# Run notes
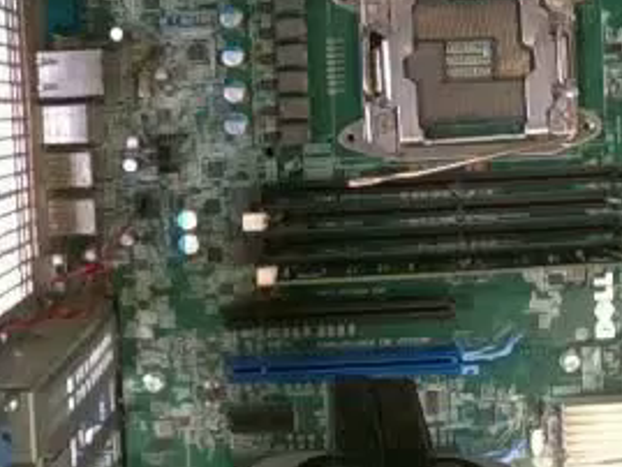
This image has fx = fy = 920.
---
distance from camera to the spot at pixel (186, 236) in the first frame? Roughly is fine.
14 inches
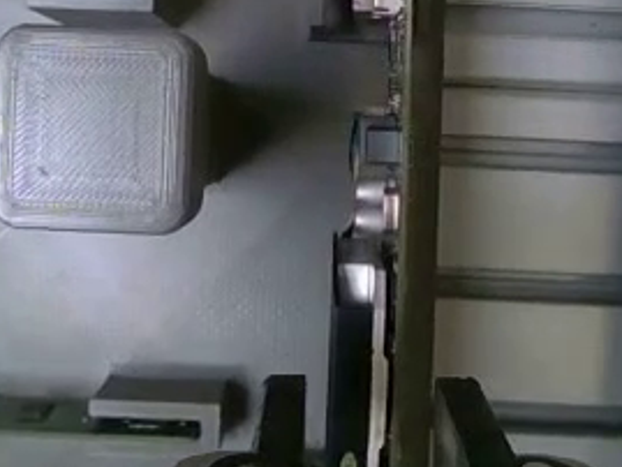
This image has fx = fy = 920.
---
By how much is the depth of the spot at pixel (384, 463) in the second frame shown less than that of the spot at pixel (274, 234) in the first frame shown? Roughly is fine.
6 inches
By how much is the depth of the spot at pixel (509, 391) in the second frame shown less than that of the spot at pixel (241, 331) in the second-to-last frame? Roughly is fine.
3 inches
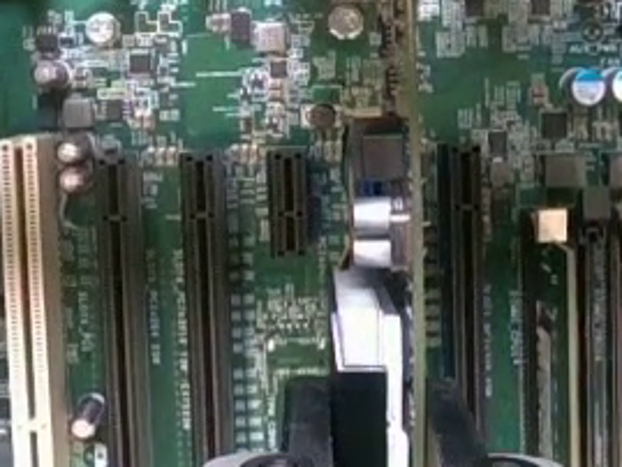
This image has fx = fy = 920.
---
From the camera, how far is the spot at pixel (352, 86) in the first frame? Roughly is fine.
14 inches
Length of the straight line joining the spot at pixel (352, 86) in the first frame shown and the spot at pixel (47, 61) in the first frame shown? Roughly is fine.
5 inches
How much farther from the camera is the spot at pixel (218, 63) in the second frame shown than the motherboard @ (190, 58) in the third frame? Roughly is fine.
2 inches
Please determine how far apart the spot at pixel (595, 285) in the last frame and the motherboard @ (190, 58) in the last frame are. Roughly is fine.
4 inches
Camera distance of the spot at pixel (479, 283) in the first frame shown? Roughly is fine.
14 inches
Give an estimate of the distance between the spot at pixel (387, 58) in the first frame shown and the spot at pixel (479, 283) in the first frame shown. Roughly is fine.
4 inches
